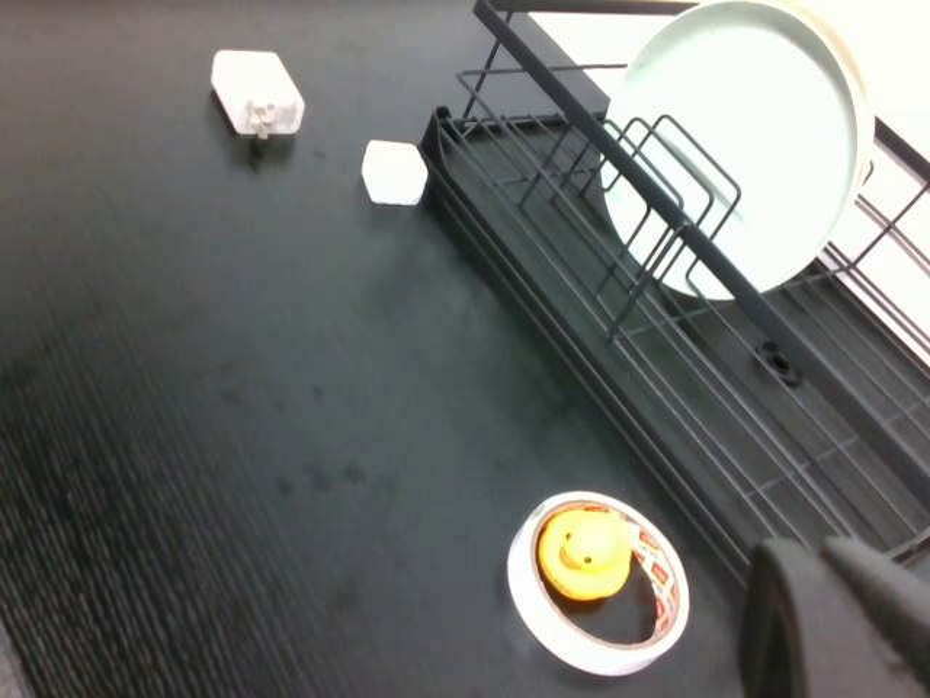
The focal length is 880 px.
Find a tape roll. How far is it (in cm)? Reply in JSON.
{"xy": [602, 658], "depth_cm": 42.8}
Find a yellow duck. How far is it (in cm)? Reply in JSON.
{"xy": [586, 546], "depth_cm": 44.0}
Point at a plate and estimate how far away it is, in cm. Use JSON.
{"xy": [741, 80], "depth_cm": 59.9}
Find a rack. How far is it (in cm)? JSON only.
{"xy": [776, 410], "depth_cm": 59.8}
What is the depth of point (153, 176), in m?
0.541
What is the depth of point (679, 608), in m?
0.453
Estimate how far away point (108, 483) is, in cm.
40.7
